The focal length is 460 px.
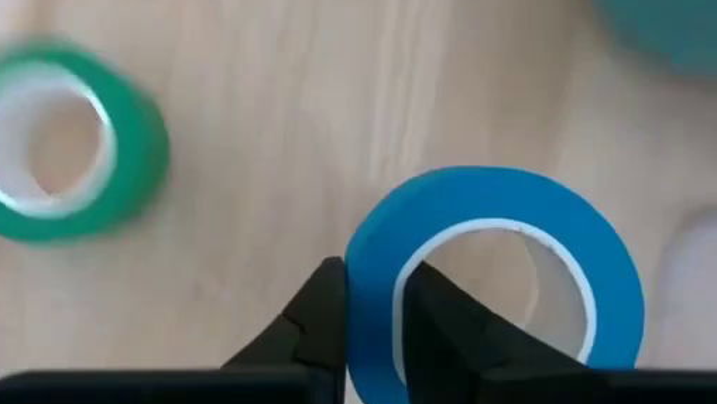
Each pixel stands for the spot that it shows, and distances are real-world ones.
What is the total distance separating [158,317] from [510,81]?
0.494 ft

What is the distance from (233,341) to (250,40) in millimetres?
106

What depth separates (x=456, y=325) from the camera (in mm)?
72

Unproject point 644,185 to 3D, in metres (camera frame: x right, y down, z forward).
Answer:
(0.102, -0.006, 0.171)

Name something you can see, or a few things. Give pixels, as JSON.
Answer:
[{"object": "blue ring-shaped tape roll", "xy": [490, 291]}]

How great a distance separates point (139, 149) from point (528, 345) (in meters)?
0.12

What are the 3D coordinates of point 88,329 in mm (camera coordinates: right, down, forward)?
(-94, 45, 153)

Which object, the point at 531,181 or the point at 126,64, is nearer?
the point at 531,181

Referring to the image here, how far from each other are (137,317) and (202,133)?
68 millimetres

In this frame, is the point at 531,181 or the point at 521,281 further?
the point at 521,281

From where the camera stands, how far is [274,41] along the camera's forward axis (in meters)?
0.16

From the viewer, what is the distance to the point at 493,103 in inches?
6.62

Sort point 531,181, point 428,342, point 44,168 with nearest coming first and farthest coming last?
point 428,342
point 531,181
point 44,168

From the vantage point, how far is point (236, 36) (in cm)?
15.9

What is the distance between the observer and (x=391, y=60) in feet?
0.54

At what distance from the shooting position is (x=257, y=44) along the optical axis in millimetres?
160

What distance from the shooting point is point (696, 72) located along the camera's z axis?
6.81 inches

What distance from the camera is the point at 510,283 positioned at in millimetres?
167
